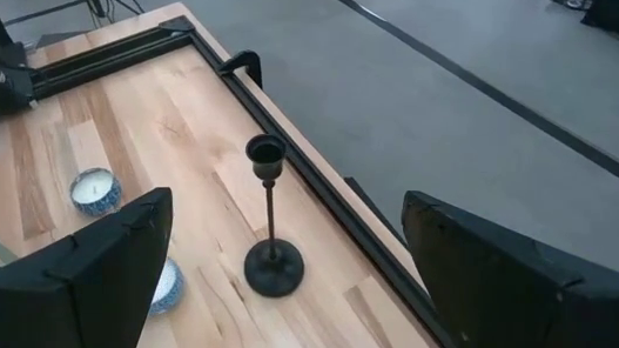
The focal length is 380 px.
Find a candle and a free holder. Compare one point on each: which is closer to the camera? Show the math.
Candle: at (94, 189), depth ≈ 49.2 cm
Free holder: at (274, 263), depth ≈ 42.4 cm
Compare the depths: 42.4 < 49.2
Answer: free holder
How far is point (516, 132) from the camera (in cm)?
159.9
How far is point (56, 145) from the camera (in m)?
0.60
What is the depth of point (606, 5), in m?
1.98
